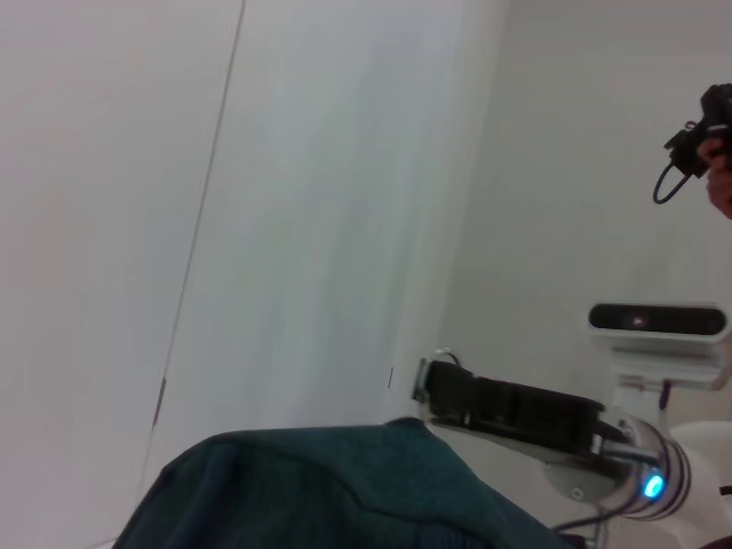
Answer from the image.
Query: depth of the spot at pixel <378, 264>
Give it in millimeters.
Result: 1118
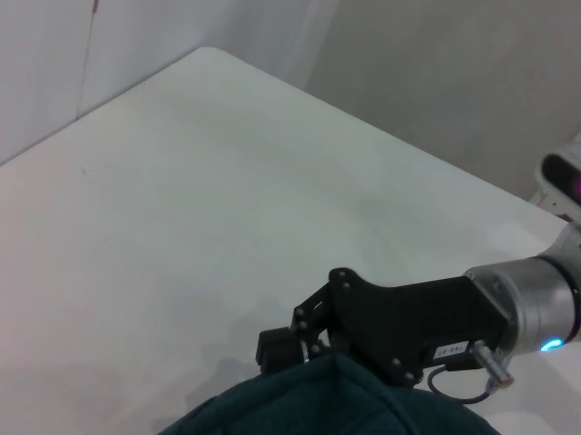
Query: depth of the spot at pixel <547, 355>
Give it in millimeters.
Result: 559
